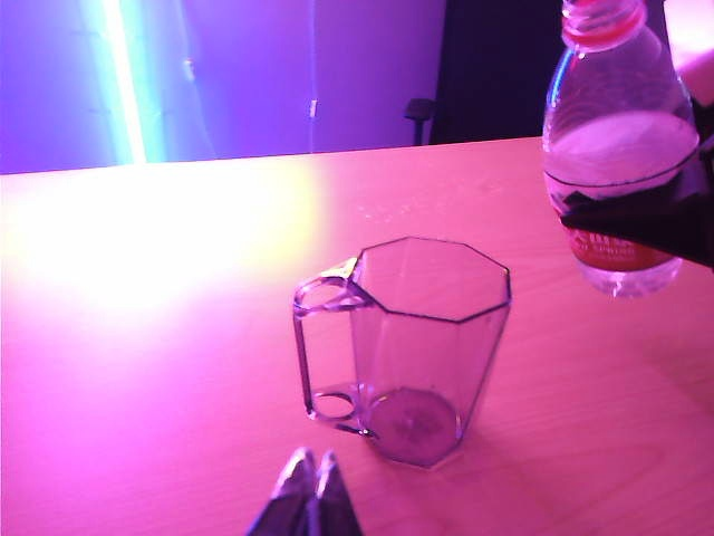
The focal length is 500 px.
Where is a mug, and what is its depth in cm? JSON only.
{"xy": [425, 302], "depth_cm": 29.2}
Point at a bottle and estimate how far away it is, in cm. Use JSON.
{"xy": [620, 136], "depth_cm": 25.4}
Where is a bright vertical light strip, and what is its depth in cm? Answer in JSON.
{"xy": [115, 28], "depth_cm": 154.2}
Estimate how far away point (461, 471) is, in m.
0.27
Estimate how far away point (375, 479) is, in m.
0.26
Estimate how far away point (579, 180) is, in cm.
28.0
